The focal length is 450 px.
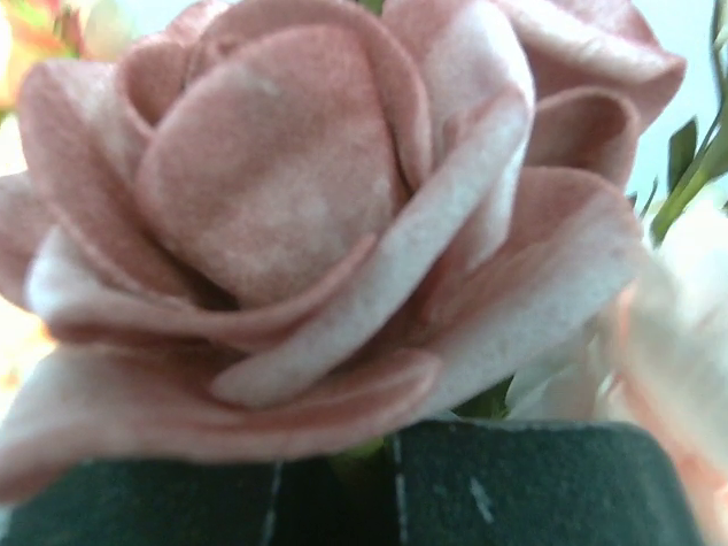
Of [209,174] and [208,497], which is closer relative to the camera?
[208,497]

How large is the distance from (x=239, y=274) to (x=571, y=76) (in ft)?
0.195

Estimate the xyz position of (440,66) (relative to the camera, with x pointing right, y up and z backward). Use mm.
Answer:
(11, 29, -64)

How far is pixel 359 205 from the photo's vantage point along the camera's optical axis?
6.1 cm

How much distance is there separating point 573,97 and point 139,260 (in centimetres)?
7.0

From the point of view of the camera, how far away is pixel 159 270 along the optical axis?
62 mm

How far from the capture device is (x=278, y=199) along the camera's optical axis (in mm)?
62

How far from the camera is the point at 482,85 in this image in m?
0.062

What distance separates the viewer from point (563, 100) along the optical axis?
0.071 m

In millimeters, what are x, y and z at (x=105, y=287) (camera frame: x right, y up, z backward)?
(-34, -2, -58)

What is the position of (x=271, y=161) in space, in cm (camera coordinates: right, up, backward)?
(-1.3, 1.5, -6.1)

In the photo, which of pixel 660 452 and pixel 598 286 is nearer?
pixel 660 452

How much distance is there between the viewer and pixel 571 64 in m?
0.070

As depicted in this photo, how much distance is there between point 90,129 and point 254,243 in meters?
0.029

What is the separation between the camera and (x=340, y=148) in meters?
0.061

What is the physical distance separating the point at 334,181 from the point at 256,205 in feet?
0.037

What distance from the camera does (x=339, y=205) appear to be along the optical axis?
0.061 meters

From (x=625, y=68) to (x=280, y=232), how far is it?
59 millimetres

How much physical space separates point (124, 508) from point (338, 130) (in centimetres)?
4.8

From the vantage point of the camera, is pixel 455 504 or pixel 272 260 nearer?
pixel 455 504

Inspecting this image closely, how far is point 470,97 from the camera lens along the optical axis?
62 millimetres
